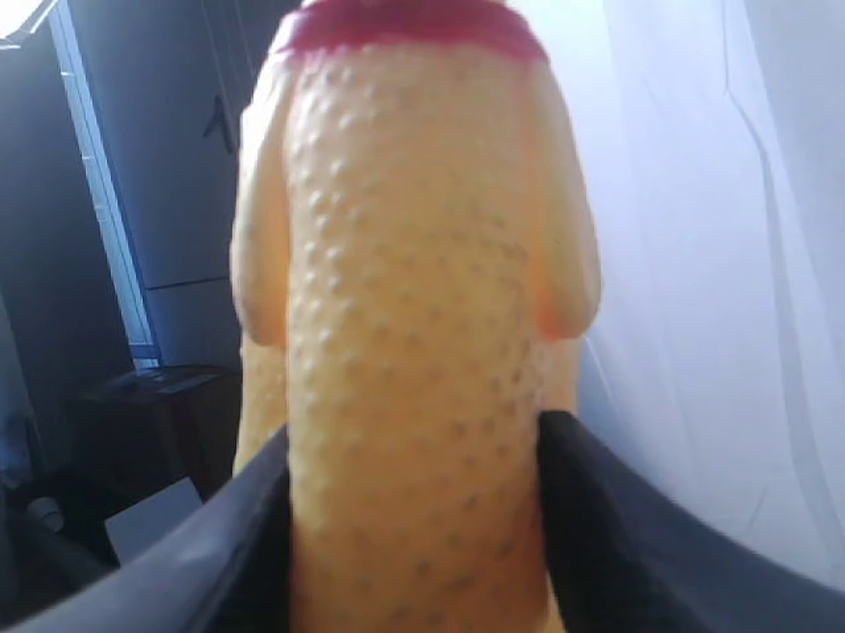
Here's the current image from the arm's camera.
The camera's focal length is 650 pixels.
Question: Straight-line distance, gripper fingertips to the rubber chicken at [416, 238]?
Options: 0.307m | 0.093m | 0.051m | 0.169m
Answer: 0.051m

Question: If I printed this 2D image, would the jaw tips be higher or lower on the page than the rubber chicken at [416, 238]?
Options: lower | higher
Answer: lower

